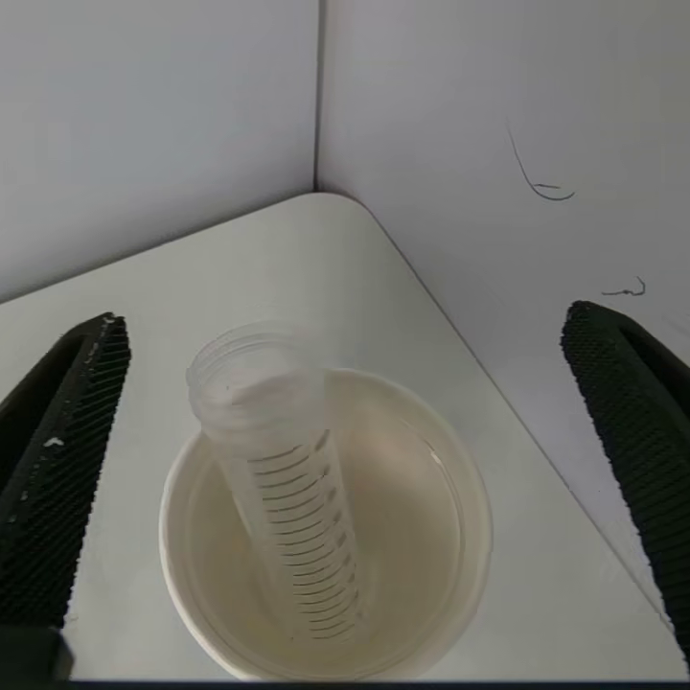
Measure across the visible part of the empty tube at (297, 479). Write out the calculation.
Actual span ≈ 2.9 cm
Edge pixels: (237, 506), (339, 462)
Apparent span = √((339 - 237)² + (506 - 462)²) = 111 px
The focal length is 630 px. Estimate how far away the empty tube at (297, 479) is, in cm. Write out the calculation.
Distance from the camera = focal length · actual span / apparent span = 630 · 2.9 / 111 = 16.5 cm
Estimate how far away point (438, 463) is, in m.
0.16
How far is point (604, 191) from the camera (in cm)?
16.6
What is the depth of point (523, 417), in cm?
25.1
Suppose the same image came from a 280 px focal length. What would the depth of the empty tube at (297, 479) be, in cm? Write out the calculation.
Distance from the camera = focal length · actual span / apparent span = 280 · 2.9 / 111 = 7.3 cm
